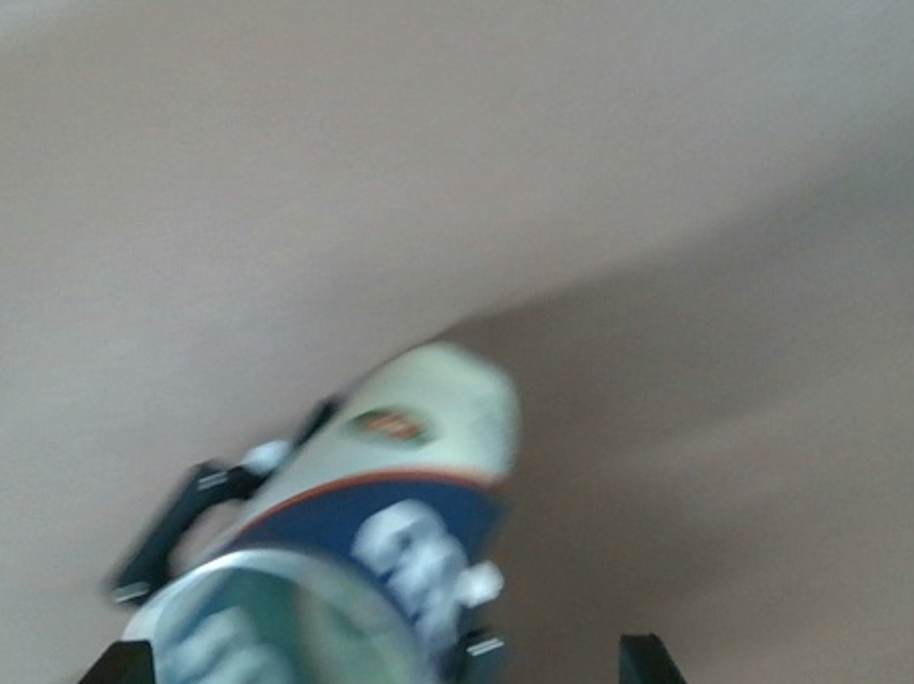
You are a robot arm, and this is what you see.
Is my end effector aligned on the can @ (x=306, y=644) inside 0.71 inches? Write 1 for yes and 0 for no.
0
